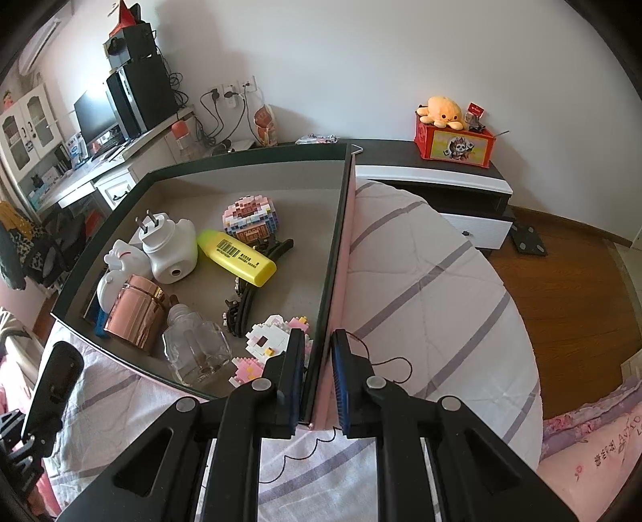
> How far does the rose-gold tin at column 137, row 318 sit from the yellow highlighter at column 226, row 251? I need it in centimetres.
8.9 cm
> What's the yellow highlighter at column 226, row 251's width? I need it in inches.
0.9 in
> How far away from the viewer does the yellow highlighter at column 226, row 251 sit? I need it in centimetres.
18.4 cm
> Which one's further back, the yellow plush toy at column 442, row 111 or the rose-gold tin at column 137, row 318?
the yellow plush toy
